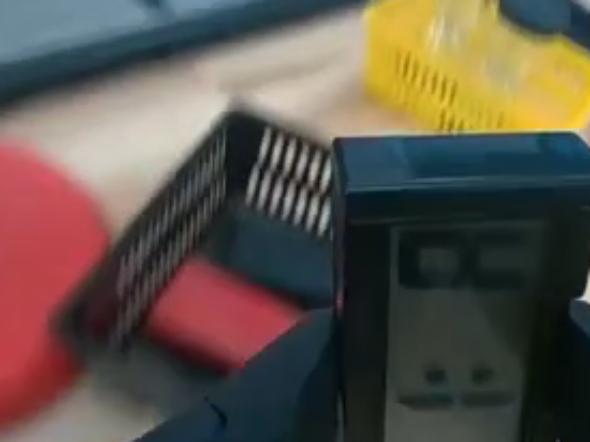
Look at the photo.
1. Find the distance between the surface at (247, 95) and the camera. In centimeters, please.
roughly 45 cm
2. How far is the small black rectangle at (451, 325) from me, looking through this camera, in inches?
roughly 4 in
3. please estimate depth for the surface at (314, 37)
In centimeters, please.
roughly 51 cm
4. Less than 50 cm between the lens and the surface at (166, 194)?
yes
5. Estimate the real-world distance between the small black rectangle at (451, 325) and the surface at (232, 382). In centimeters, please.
roughly 3 cm
